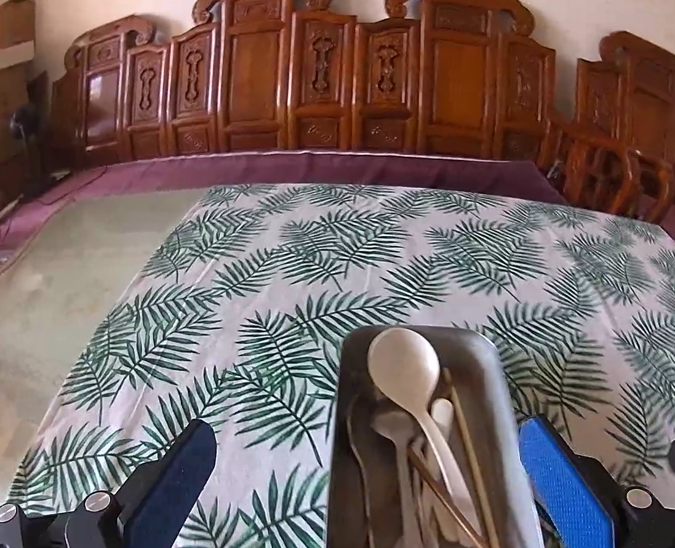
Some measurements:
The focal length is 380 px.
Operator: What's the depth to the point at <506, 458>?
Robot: Approximately 21.8 cm.
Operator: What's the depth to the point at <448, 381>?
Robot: Approximately 30.8 cm.
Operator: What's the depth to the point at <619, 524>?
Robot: Approximately 5.0 cm.
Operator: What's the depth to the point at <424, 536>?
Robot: Approximately 19.6 cm.
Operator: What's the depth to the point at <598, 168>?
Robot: Approximately 79.2 cm.
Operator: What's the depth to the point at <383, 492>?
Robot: Approximately 22.6 cm.
